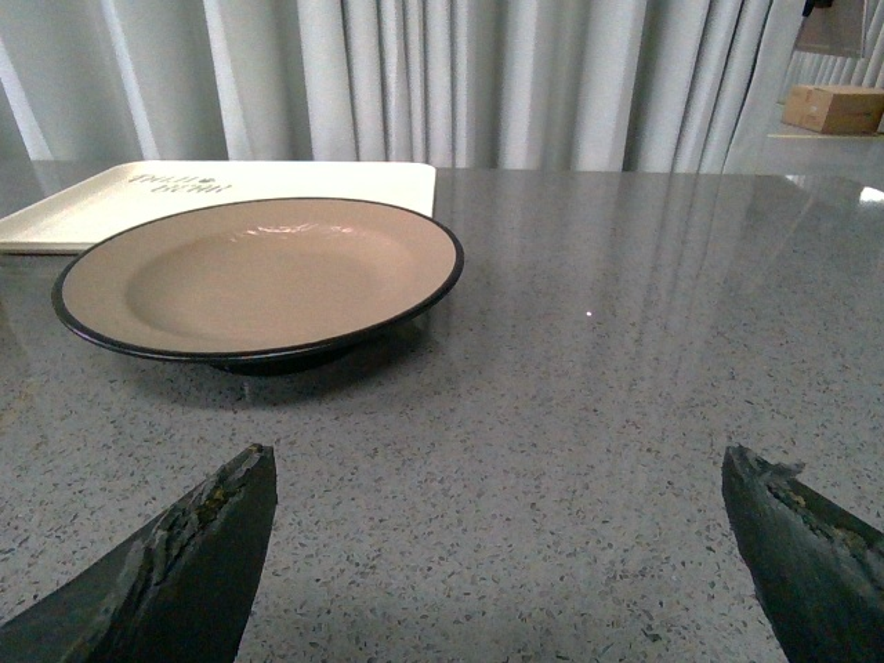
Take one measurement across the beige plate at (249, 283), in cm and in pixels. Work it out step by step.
True span ~ 21.0 cm
Edge pixels: (53, 303), (461, 272)
Span in pixels = sqrt((461 - 53)**2 + (303 - 272)**2) = 409 px
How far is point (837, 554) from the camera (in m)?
0.073
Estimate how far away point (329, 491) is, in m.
0.225
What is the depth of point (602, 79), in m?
0.652
